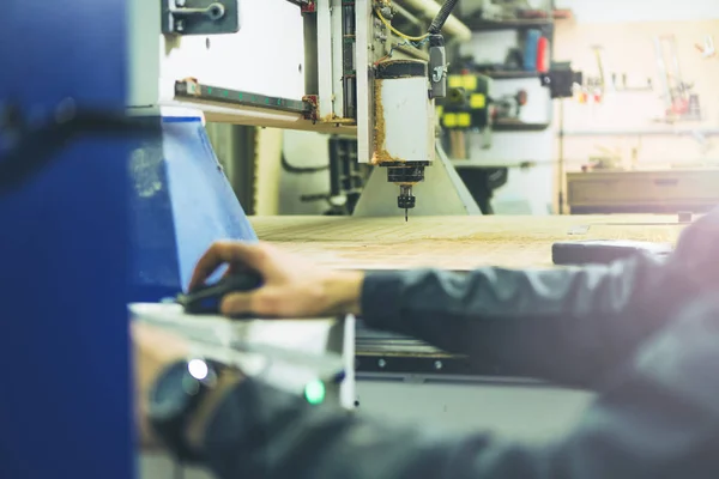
distance from camera to the blue machine part at (179,207)? A rough figure will do.
roughly 255 centimeters
